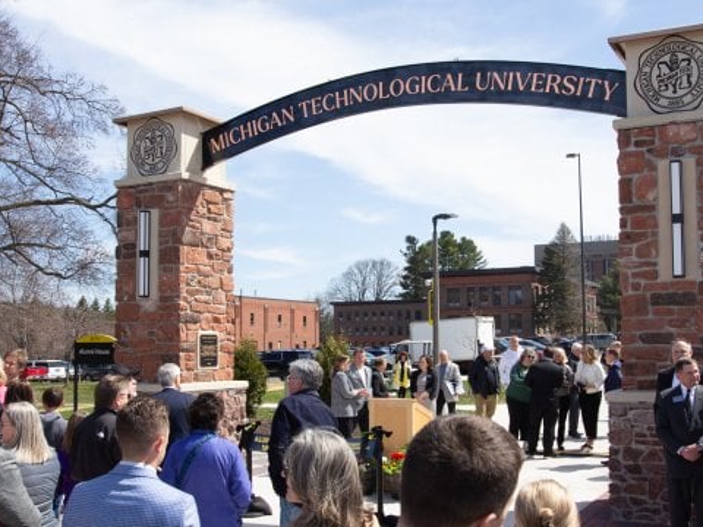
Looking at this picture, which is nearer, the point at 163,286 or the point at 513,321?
the point at 163,286

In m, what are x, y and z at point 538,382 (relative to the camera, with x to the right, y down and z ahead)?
(2.78, 1.78, 12.93)

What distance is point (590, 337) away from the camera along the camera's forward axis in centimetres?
5104

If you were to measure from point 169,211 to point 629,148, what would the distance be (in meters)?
5.93

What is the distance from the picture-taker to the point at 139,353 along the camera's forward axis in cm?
1159

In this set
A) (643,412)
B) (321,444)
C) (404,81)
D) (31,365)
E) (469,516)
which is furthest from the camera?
(31,365)

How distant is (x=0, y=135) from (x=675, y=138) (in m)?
17.5

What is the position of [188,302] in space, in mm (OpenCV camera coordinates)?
(-2113, 503, 11467)

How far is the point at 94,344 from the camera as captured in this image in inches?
653

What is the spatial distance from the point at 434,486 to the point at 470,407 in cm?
2000

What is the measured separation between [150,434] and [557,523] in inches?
68.8

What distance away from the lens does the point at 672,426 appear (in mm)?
6702

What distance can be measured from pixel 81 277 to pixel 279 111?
12.3 meters

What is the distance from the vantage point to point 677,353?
7.47 meters

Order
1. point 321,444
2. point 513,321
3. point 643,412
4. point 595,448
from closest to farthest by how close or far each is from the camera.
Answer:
point 321,444 → point 643,412 → point 595,448 → point 513,321

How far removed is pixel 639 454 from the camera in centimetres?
800

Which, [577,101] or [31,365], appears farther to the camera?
[31,365]

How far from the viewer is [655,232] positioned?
8.37m

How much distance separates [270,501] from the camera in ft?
32.7

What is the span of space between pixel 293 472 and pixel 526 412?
35.3ft

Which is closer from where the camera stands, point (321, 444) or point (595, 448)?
point (321, 444)

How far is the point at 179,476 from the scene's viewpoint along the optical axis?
482 centimetres

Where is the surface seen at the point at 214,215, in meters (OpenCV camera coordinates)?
(-1.86, -0.65, 12.06)
